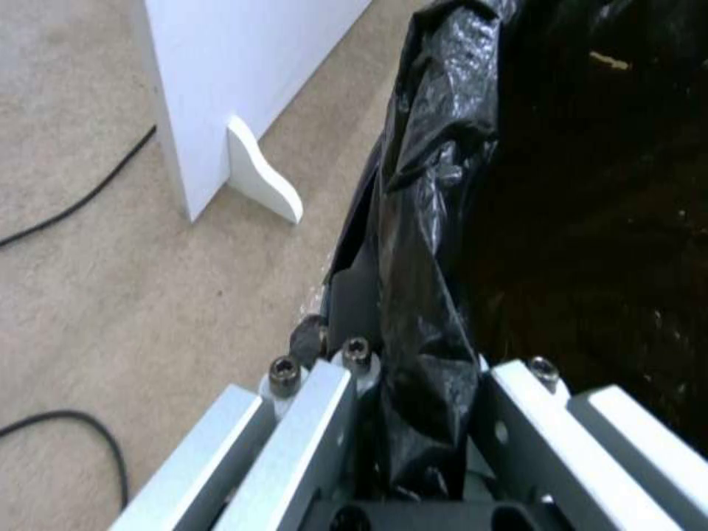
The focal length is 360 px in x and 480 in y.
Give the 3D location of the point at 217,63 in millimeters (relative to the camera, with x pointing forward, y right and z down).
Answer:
(497, -188, -210)

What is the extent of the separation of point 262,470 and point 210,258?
0.55m

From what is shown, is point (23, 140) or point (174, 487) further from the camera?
point (23, 140)

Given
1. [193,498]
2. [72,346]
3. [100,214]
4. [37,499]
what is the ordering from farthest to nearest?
[100,214] → [72,346] → [37,499] → [193,498]

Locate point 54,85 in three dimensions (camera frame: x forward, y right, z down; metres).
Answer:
(0.675, -0.566, -0.255)

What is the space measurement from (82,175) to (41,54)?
27.5cm

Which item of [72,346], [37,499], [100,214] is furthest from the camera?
[100,214]

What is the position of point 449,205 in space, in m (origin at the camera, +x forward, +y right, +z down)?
(0.094, 0.025, -0.012)

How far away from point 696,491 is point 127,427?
0.54 metres

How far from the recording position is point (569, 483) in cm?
6.4

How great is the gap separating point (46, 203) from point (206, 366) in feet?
1.12

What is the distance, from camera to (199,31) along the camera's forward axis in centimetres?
44.5

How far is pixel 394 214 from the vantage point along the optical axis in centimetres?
9.8

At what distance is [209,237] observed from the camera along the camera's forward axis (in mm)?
593

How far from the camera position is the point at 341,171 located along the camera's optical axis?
71.6cm

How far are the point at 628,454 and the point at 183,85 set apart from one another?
507 millimetres

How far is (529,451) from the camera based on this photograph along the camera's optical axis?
7.4 centimetres

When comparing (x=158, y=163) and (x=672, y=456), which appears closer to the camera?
(x=672, y=456)

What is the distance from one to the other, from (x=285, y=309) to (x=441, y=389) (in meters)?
0.50

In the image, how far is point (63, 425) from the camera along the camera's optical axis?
43.8 cm

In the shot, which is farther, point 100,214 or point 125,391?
point 100,214

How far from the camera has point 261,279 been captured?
0.58 meters

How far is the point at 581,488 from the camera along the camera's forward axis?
2.41 inches
